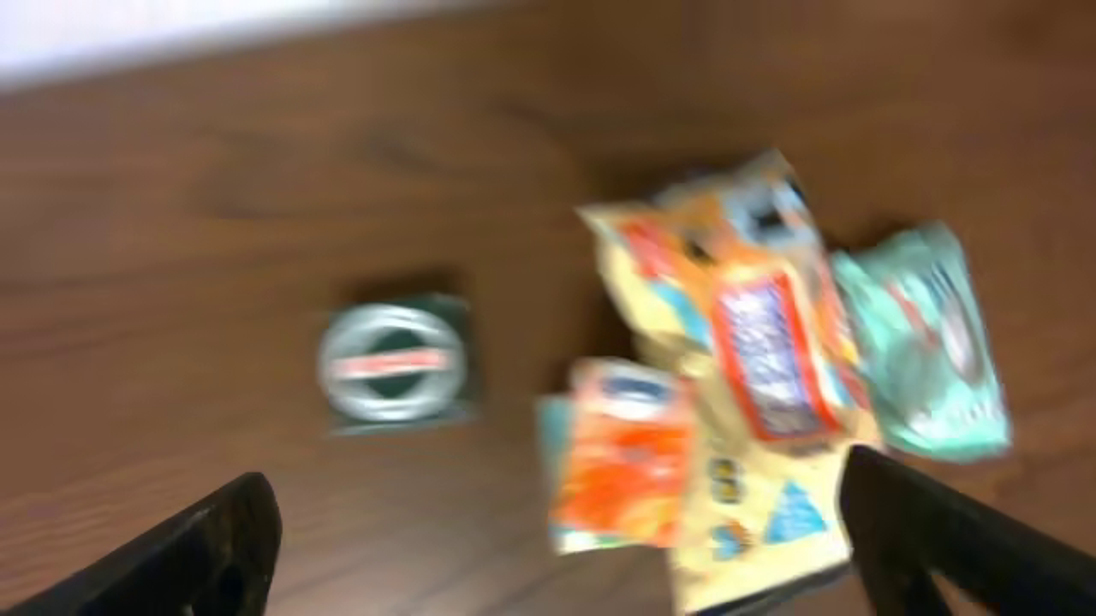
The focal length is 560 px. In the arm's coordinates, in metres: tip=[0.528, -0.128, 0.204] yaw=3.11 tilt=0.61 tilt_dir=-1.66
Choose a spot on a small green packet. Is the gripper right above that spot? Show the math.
Small green packet: pixel (903, 281)
Spot straight below the gripper: (528, 440)
Offset right in the image ≈ 0.192 m
Offset up in the image ≈ 0.083 m
Image right, in the arm's axes = (cos(yaw), sin(yaw)) = (cos(3.11), sin(3.11)) = (-1.000, 0.032)
Image up, in the arm's axes = (-sin(yaw), cos(yaw)) = (-0.032, -1.000)
Move = offset right × image right + offset up × image up = 0.192 × (-1.000, 0.032) + 0.083 × (-0.032, -1.000) = (-0.195, -0.077) m
Goal = tip + move = (0.528, -0.128) + (-0.195, -0.077) = (0.333, -0.205) m
Length of the move = √((-0.195)² + (-0.077)²) = 0.210 m
Lined up (within 0.02 m)? 0.210 ≥ 0.02, so no
